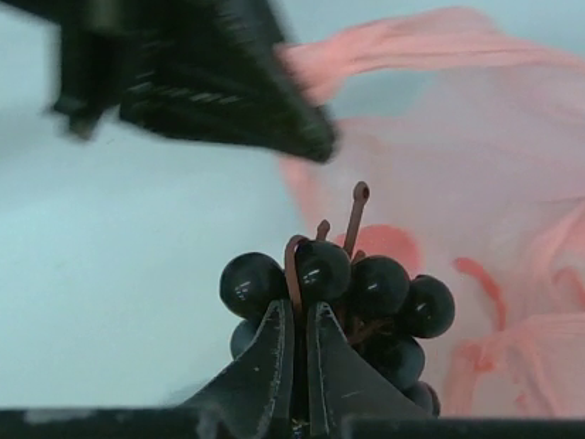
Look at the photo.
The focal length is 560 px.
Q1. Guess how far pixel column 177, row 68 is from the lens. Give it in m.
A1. Looks like 0.189 m.

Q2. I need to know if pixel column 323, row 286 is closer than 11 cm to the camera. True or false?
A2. False

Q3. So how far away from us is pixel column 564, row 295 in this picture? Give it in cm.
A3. I'd say 36.5 cm.

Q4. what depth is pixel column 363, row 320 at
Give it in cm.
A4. The camera is 15.8 cm from pixel column 363, row 320.

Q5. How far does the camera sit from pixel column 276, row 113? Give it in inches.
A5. About 8.0 in from the camera.

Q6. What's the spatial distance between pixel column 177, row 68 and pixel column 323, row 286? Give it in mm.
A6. Close to 95 mm.

